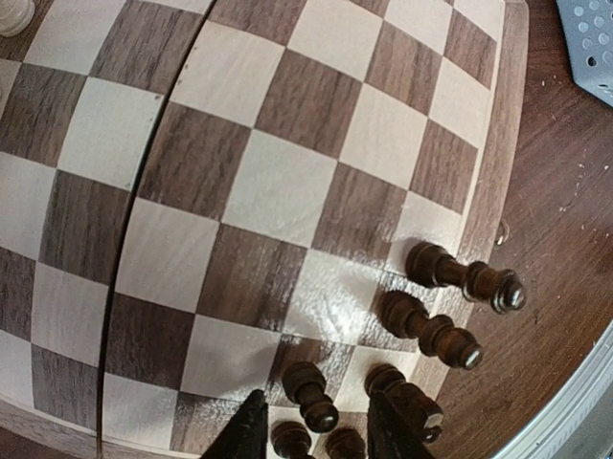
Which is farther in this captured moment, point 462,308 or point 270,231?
point 462,308

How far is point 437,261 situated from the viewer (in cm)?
10.7

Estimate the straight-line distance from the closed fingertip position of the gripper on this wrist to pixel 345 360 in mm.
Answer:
26

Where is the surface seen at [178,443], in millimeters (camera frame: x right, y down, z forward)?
(-52, 78, 99)

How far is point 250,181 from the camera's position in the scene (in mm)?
97

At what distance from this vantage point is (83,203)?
81 millimetres

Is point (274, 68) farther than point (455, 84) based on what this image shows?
No

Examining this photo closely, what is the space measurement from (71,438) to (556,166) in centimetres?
31.1

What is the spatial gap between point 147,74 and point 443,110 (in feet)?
0.356

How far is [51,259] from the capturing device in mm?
79

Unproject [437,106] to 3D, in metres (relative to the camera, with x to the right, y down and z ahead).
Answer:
(0.048, -0.053, 0.114)

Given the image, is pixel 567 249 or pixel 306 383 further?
pixel 567 249

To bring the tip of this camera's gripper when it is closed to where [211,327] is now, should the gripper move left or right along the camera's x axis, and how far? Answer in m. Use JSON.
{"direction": "left", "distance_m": 0.035}

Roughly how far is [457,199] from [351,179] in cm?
4.9

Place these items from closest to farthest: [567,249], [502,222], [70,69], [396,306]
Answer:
[70,69]
[396,306]
[502,222]
[567,249]

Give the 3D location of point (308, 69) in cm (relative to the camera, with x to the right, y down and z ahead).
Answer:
(-0.2, -5.6, 9.7)

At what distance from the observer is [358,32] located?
0.100 m

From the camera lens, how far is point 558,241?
0.622 feet

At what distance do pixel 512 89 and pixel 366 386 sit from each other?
0.155 meters

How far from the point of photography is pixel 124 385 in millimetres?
91

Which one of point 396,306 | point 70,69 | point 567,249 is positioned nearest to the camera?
point 70,69

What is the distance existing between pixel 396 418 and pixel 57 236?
0.370ft

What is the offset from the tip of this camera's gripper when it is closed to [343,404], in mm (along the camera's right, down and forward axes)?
(10, 15, 26)

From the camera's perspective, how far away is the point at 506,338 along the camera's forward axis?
0.182 meters

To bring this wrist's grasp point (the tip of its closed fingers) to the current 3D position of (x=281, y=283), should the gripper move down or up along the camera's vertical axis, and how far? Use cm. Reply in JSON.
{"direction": "up", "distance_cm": 3.8}

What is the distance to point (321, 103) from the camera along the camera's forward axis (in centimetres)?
10.0

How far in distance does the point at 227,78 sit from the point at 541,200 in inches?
7.83
